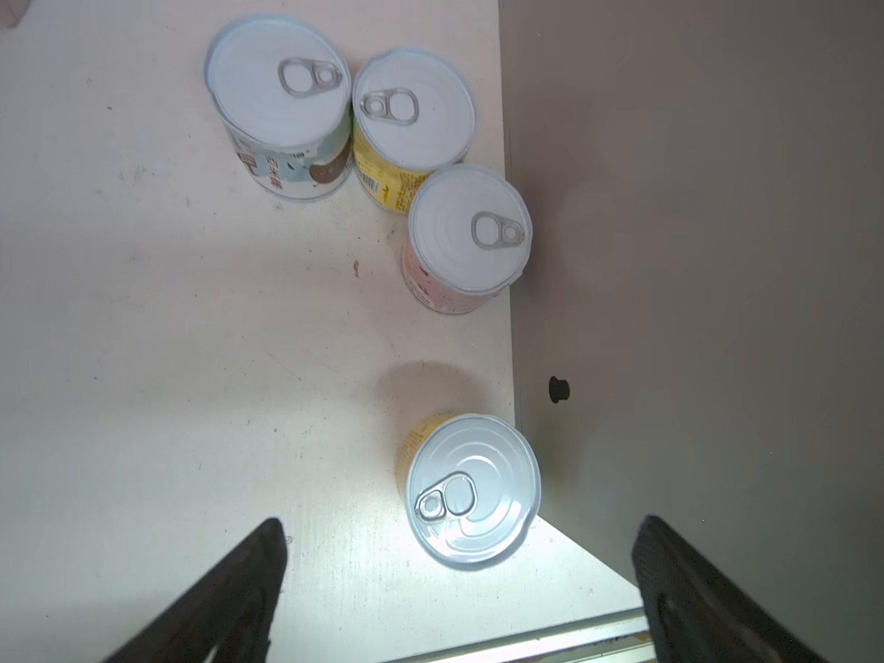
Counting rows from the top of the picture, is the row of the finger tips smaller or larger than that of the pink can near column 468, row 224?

larger

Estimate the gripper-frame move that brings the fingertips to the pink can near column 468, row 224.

right: 0.8 cm, up: 4.0 cm, forward: 16.2 cm

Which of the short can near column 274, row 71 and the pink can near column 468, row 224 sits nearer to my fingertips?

pink can

